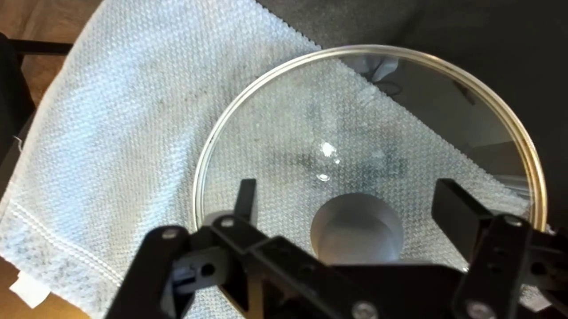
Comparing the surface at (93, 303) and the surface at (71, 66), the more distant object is the surface at (93, 303).
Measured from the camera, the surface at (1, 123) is 25.5 inches away.
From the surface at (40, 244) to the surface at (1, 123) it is 19.1 inches.
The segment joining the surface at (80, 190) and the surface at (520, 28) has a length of 14.6 inches.
